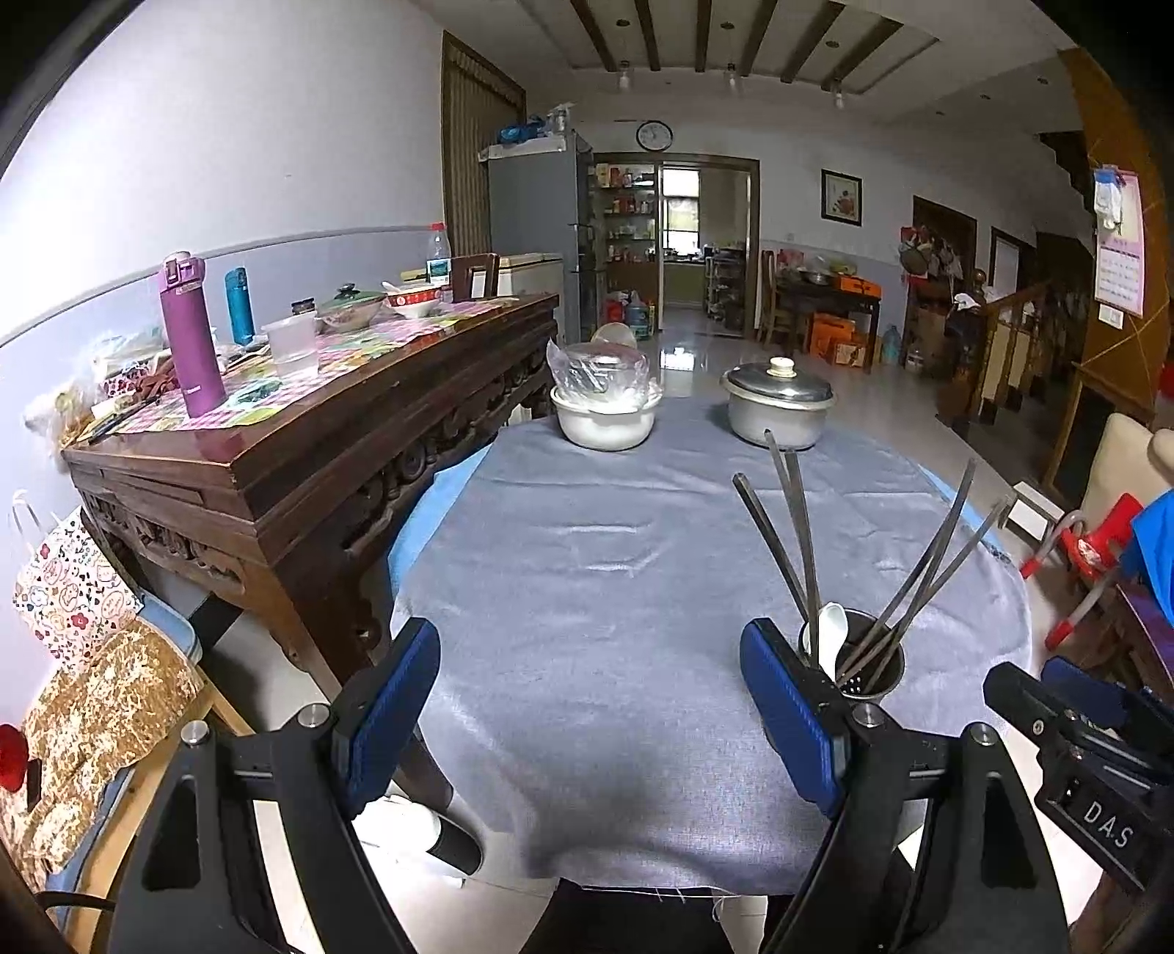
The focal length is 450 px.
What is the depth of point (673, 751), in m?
0.299
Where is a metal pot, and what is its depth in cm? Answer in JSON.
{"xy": [780, 398], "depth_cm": 66.8}
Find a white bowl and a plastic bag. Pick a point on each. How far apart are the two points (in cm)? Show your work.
White bowl: pixel (588, 428), depth ≈ 69.5 cm
Plastic bag: pixel (601, 376), depth ≈ 65.5 cm
Difference in the image plane ≈ 7.7 cm
Depth difference = 69.5 - 65.5 = 4.0 cm
Distance = sqrt(difference in the image plane^2 + depth difference^2) = sqrt(7.7^2 + 4.0^2) = 8.7 cm
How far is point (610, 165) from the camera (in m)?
3.795
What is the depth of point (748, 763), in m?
0.282
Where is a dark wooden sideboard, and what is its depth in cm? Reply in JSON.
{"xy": [275, 514], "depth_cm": 34.5}
